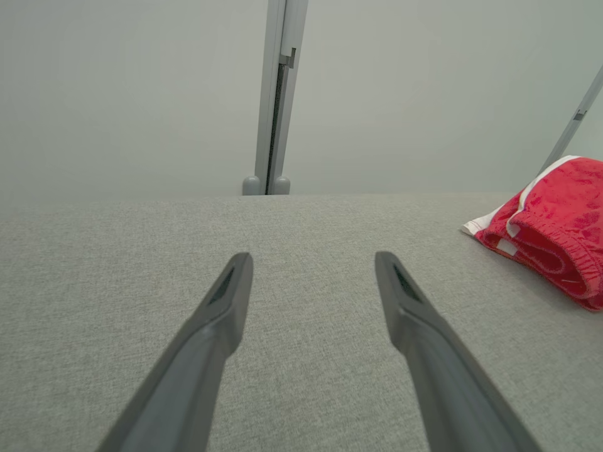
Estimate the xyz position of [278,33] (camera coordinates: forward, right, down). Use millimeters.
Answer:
(585, -42, -358)

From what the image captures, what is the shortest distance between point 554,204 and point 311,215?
26.2cm

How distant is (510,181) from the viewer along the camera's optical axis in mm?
1049

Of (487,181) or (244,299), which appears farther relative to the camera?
(487,181)

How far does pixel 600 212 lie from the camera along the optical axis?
0.281 m

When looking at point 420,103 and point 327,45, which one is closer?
point 327,45

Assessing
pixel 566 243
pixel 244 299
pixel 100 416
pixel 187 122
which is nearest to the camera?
pixel 244 299

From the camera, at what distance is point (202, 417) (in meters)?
0.061

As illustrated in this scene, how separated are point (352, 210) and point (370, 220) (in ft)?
0.100

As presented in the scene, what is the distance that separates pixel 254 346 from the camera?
19.3 cm

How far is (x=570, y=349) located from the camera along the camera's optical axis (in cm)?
22.6

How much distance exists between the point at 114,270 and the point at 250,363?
0.132m

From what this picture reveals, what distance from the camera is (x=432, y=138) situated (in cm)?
83.1

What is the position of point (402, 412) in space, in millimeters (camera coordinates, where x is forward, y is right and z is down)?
(169, 58, 108)

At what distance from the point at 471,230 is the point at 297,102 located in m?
0.454

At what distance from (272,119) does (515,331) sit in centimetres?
59.9

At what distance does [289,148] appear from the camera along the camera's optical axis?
718 millimetres

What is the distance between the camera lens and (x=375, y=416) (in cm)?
16.5

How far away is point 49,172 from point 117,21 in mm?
298

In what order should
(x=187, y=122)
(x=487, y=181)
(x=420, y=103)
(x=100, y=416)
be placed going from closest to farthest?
(x=100, y=416) → (x=187, y=122) → (x=420, y=103) → (x=487, y=181)

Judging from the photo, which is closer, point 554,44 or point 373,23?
point 373,23

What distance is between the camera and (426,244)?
32.9 cm

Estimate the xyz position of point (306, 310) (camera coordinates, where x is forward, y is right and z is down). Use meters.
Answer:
(0.223, 0.003, 0.062)
